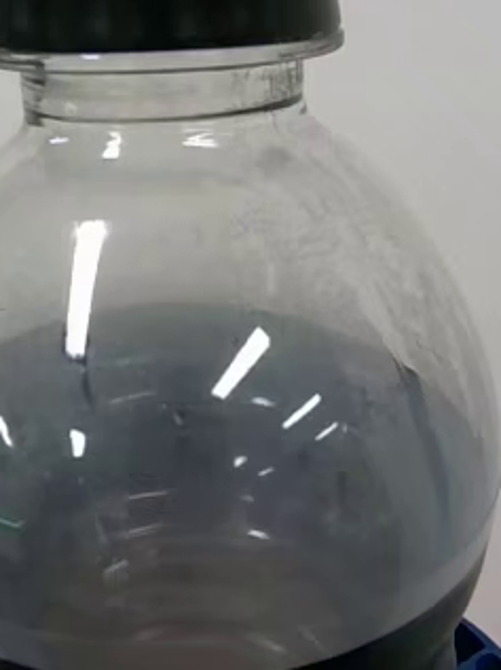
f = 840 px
Q: Say the depth of the spot at 379,51.
(A) 22.3 inches (B) 10.9 inches
A: (B) 10.9 inches
Q: Determine the distance from the spot at 398,13 to the spot at 379,51. I need it in inches.
A: 0.5 inches.
Q: Does the spot at 398,13 sit beyond the 4.3 inches mark from the camera?
(A) No (B) Yes
A: (B) Yes
Q: Looking at this photo, what's the depth of the spot at 349,104?
(A) 20.7 inches (B) 11.2 inches (C) 38.2 inches
A: (B) 11.2 inches
Q: Q: distance between the spot at 349,104 and the spot at 428,32?
(A) 3.5 inches (B) 2.1 inches (C) 5.7 inches (D) 1.3 inches
A: (D) 1.3 inches
Q: how far away is the spot at 428,32 from the camera in this shot
(A) 6.7 inches (B) 10.6 inches
A: (B) 10.6 inches
